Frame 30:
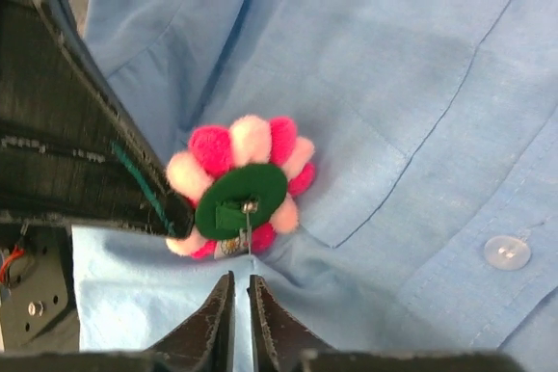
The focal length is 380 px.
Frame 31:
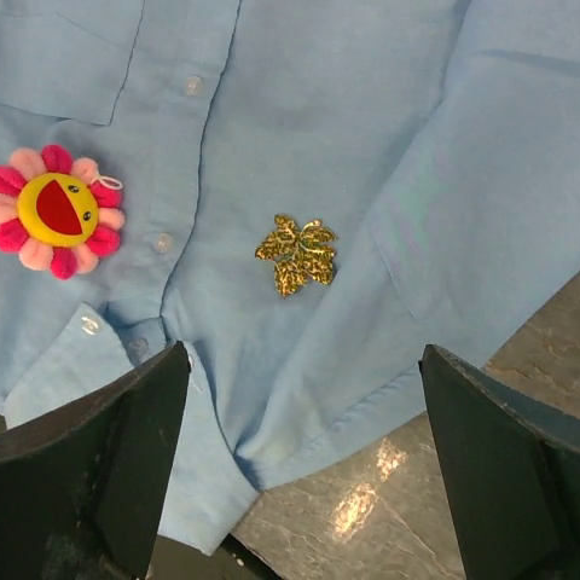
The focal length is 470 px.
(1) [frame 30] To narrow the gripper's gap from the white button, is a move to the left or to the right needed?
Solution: right
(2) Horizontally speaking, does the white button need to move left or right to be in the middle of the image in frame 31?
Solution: right
